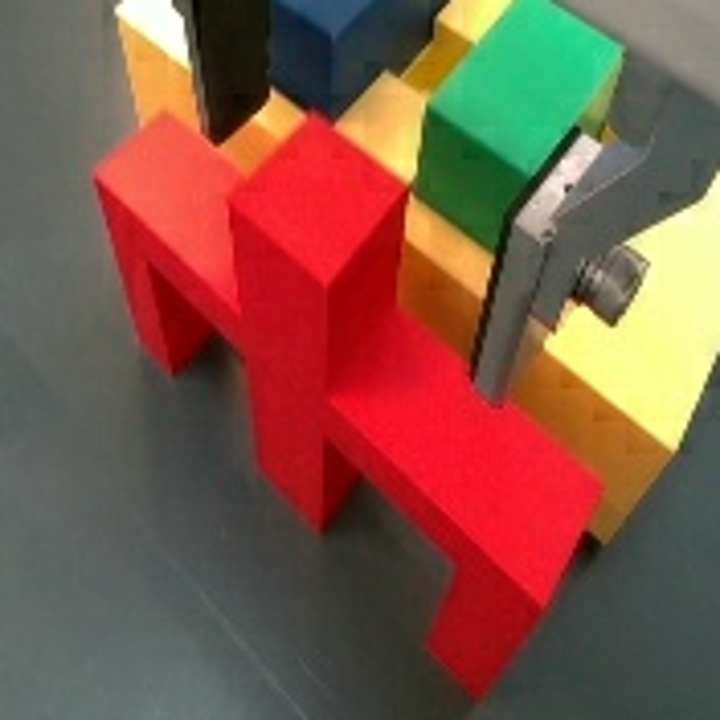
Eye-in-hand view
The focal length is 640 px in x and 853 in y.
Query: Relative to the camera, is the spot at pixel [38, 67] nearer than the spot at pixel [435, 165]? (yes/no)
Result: no
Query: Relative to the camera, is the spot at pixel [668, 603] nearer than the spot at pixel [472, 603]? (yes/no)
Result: no
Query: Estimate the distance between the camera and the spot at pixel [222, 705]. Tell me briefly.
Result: Roughly 0.190 meters from the viewpoint.
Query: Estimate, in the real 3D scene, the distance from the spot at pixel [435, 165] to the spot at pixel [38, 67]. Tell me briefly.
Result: Best guess: 0.225 meters.
